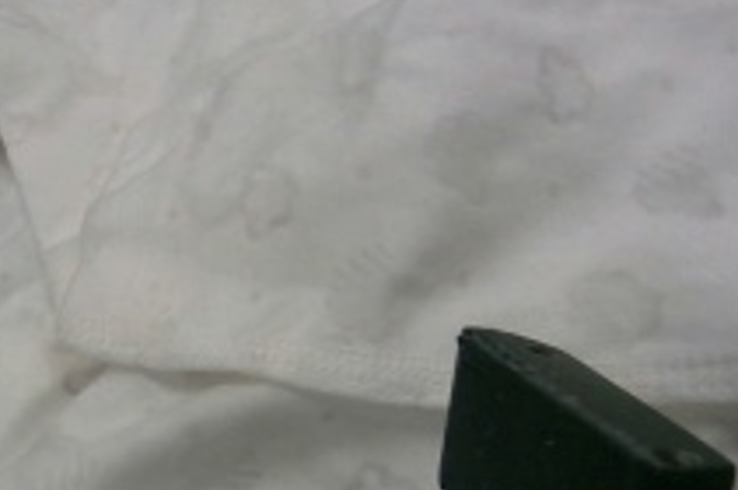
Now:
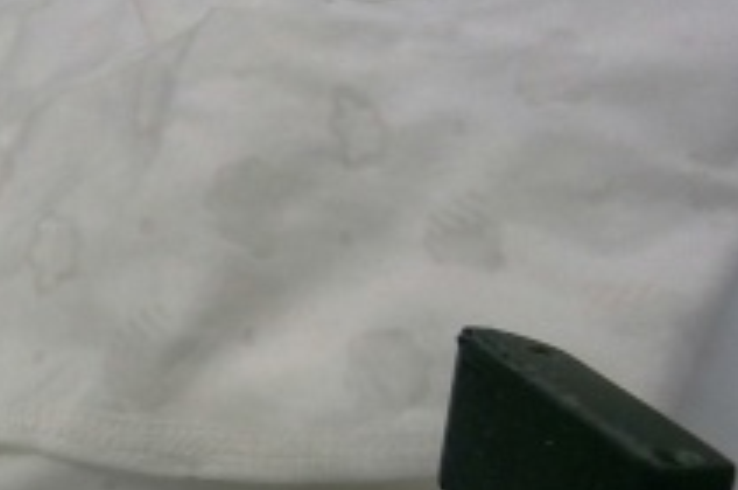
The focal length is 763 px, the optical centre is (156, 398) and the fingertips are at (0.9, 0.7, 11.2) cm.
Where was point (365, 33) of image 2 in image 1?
out of view
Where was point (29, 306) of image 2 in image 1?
[243, 250]
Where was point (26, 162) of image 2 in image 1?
[223, 123]
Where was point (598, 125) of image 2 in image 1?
out of view
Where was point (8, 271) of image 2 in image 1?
[220, 218]
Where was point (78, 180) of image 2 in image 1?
[287, 134]
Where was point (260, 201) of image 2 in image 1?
[474, 151]
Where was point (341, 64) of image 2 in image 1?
[545, 26]
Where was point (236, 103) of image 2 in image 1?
[447, 60]
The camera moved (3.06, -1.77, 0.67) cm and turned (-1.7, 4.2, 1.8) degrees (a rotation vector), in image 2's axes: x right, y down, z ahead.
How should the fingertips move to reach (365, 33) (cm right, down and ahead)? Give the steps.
Same point in image 1: out of view, so can't triangulate
Depth by eye ≈ 16.5 cm
Right of the camera = (x - centre x) × depth / focal length = (365 - 156) × 16.5 / 763 = 4.5 cm
Down from the camera = (y - centre y) × depth / focal length = (33 - 398) × 16.5 / 763 = -7.9 cm
Offset = (right, down, depth) - fingertips = (4.5, -7.9, 16.5) - (0.9, 0.7, 11.2) = (3.6, -8.6, 5.3) cm
Would the fingertips close on that exact spot? no
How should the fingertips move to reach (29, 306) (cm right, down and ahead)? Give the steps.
Same point in image 1: (243, 250)
Lens distortion: small
Without the rotation = (243, 250) rotated by (1.7, -4.2, -1.8) degrees = (182, 225)
Disparity in x = 182 - 29 = 153 px
Pixels from centre = 182 - 156 = 26 px
Depth = (focal length × move right - pixels from centre × move ahead) / disparity = (763 × 3.06 - 26 × 0.67) / 153 = (2334.78 - 17.42) / 153 = 2317.36 / 153 = 15.1 cm
Right of the camera = (x - centre x) × depth / focal length = (29 - 156) × 15.1 / 763 = -2.5 cm
Down from the camera = (y - centre y) × depth / focal length = (306 - 398) × 15.1 / 763 = -1.8 cm
Offset = (right, down, depth) - fingertips = (-2.5, -1.8, 15.1) - (0.9, 0.7, 11.2) = (-3.4, -2.5, 3.9) cm
Would the fingertips close on that exact spot? no
